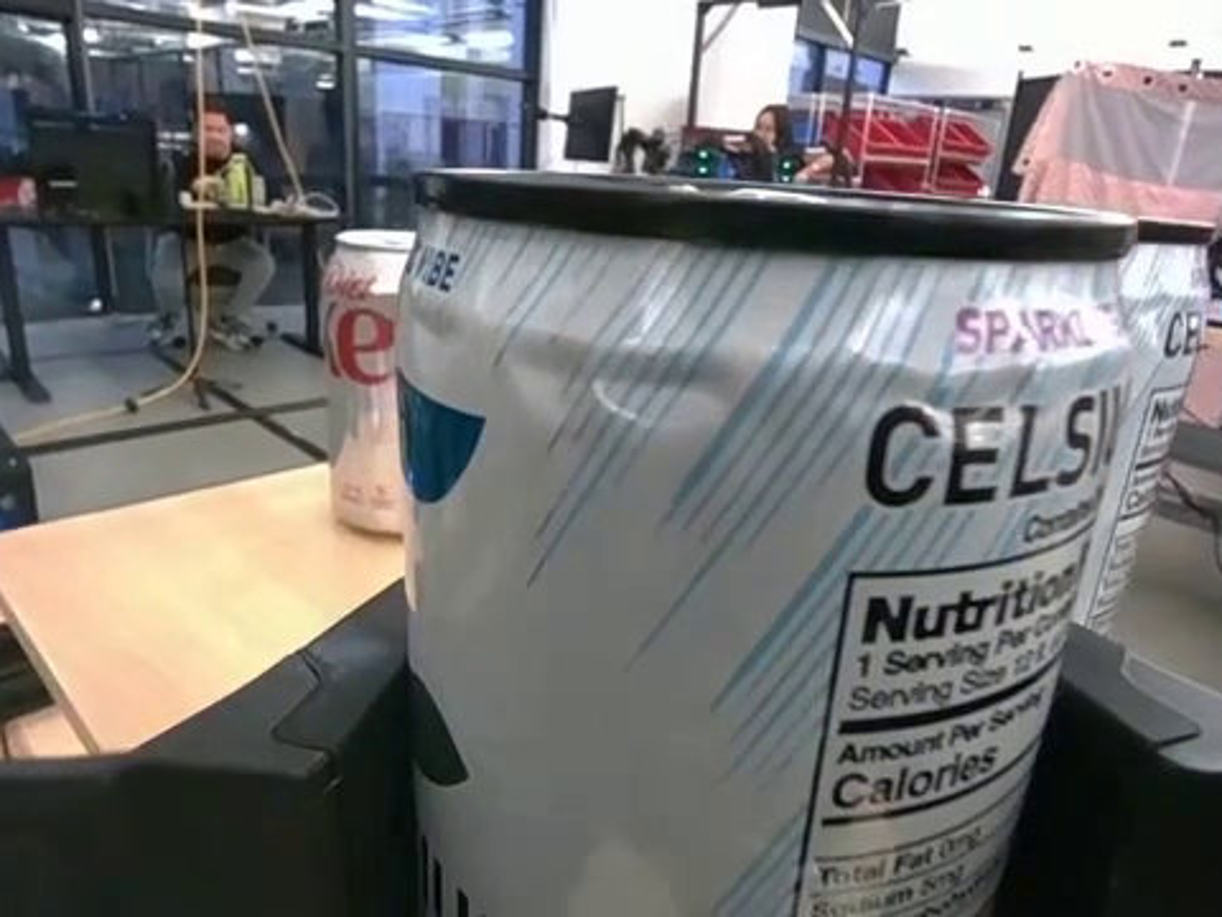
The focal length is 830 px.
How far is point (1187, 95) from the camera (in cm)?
355.5
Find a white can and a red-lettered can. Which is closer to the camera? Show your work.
White can: at (744, 551), depth ≈ 4.4 cm
Red-lettered can: at (367, 378), depth ≈ 32.4 cm
Depths: 4.4 < 32.4
Closer: white can
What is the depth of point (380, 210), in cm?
455.0
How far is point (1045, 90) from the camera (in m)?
3.886
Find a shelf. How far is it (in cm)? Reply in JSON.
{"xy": [148, 599], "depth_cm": 29.4}
